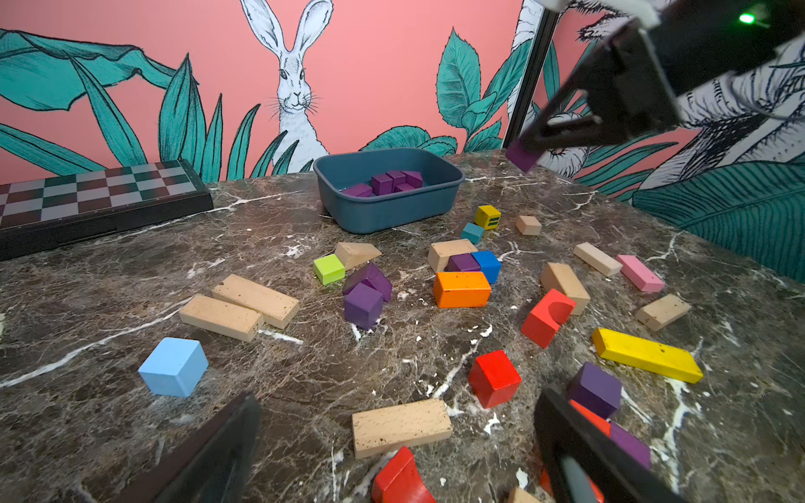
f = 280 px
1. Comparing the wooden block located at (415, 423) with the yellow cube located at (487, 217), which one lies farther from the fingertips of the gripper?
the yellow cube
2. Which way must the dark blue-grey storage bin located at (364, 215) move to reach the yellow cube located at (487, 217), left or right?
right
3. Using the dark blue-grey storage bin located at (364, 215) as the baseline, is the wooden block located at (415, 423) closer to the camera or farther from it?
closer
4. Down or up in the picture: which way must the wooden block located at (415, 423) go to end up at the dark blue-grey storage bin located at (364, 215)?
up
